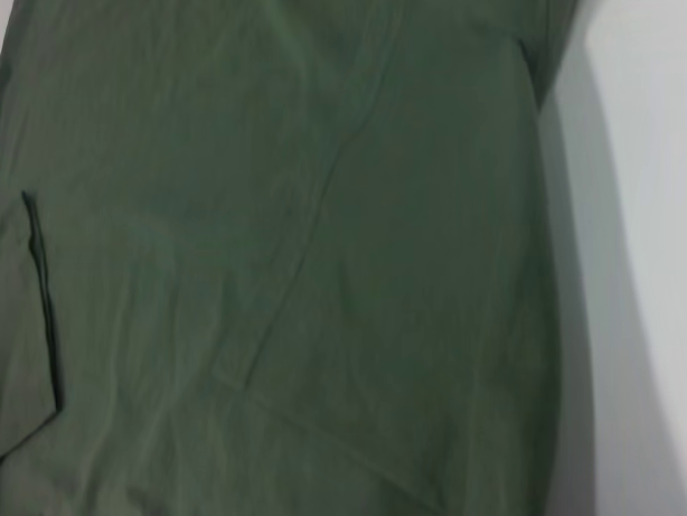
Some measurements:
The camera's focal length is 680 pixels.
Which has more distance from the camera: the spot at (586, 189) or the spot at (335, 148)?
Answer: spot at (335, 148)
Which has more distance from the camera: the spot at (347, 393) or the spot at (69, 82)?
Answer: spot at (69, 82)
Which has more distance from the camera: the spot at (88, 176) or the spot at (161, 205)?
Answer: spot at (88, 176)
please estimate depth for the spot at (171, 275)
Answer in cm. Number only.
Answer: 36.1
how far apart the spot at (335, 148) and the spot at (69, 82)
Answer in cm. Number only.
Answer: 30.6
